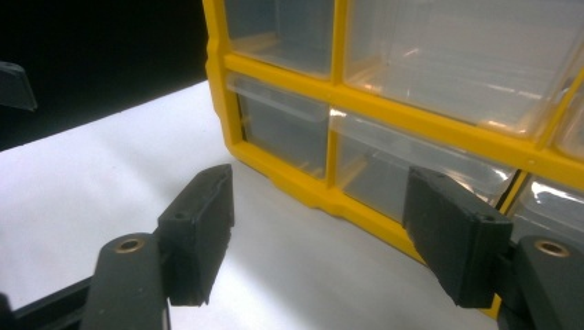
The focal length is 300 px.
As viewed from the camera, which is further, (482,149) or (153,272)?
(482,149)

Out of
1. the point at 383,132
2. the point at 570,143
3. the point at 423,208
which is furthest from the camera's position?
the point at 383,132

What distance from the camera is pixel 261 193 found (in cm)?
30.0

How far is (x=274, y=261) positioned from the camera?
0.237 m

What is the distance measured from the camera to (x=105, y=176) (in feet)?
1.070

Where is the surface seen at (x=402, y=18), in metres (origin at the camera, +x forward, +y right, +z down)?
(0.166, 0.062, -0.082)

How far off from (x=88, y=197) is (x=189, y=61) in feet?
0.933

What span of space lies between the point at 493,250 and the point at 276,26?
0.693 feet

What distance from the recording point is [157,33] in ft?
1.458

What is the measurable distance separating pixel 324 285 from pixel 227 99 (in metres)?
0.192

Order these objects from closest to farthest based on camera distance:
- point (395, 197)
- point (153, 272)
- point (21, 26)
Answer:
point (153, 272) < point (395, 197) < point (21, 26)

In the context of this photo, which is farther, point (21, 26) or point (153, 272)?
point (21, 26)

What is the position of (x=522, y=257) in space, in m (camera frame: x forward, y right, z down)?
(0.063, 0.049, 0.020)

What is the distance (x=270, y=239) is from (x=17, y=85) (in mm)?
197

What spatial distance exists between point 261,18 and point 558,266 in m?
0.235

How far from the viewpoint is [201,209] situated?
7.4 centimetres

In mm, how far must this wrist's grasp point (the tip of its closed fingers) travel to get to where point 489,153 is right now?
104

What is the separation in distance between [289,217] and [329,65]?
0.448 ft

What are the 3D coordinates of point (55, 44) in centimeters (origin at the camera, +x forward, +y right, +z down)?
(36.8, -29.2, -15.0)

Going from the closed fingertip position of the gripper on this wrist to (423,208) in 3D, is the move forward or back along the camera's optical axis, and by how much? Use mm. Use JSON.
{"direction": "back", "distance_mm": 21}

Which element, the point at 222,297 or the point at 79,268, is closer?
the point at 222,297

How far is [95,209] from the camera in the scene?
0.945ft

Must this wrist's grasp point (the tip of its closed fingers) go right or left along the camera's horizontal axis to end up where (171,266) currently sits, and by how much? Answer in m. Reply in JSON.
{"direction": "left", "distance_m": 0.037}

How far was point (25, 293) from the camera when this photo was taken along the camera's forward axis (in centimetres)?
22.1

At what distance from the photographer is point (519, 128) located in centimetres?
14.8

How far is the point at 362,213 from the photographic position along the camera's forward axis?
0.800ft

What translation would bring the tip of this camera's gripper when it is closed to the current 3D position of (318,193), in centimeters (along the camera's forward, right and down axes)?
(15.3, 1.5, 1.8)
